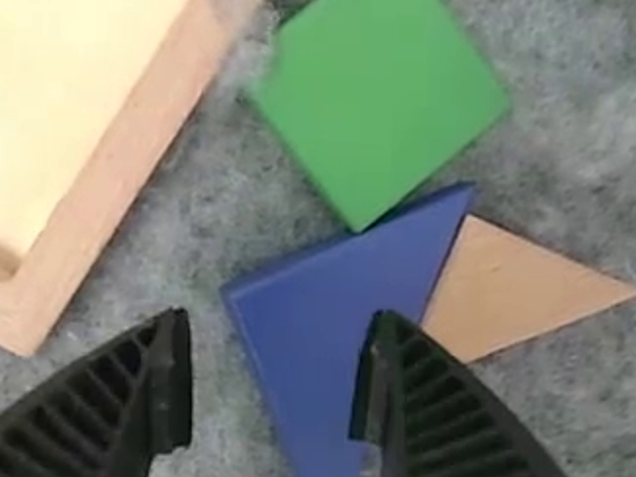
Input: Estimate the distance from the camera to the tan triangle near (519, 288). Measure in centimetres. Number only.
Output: 16.0
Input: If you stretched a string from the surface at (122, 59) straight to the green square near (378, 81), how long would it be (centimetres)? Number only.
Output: 4.4
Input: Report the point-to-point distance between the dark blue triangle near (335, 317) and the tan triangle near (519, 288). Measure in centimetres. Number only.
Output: 3.3
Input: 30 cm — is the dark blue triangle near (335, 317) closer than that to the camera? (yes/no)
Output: yes
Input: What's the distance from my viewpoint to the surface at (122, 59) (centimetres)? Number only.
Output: 14.9
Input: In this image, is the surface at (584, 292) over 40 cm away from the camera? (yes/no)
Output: no
